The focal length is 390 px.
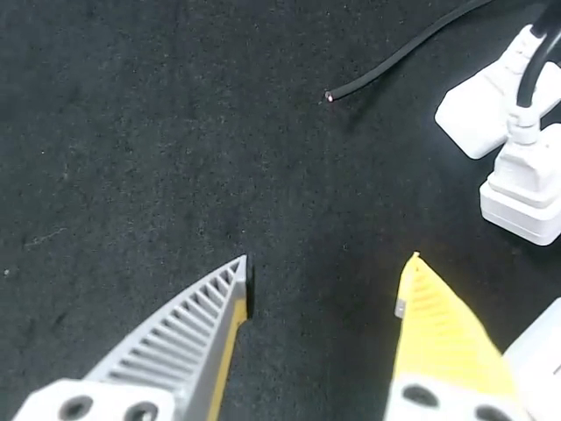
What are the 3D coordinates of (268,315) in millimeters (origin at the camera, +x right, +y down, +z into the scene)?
(-4, 42, 162)

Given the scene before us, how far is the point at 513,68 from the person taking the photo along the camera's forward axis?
5.40 inches

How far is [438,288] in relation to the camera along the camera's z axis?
0.113 metres

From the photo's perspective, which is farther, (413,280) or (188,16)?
(188,16)

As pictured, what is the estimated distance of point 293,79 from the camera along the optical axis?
19.2cm

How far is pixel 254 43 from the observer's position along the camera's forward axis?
20.0cm

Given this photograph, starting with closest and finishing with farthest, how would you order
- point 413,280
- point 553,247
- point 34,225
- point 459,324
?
point 459,324, point 413,280, point 553,247, point 34,225

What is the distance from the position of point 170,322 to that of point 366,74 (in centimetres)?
14.2

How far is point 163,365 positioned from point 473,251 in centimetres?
13.0

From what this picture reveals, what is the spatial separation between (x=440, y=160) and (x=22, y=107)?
0.205 metres

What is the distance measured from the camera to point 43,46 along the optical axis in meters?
0.211

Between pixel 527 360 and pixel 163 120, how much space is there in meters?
0.183

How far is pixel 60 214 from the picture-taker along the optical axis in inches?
7.18

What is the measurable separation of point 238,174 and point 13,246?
107 millimetres

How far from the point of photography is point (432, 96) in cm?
18.3

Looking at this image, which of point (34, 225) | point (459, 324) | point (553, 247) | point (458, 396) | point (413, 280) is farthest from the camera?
point (34, 225)

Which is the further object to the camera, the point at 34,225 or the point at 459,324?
the point at 34,225

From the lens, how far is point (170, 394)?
0.240ft

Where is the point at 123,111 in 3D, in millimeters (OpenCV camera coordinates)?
(-77, -49, 195)

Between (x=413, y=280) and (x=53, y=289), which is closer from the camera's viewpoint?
(x=413, y=280)

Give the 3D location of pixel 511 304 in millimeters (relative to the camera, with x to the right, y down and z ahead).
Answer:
(90, 36, 155)

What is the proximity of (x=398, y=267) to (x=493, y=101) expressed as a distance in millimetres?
74

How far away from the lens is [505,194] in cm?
14.7
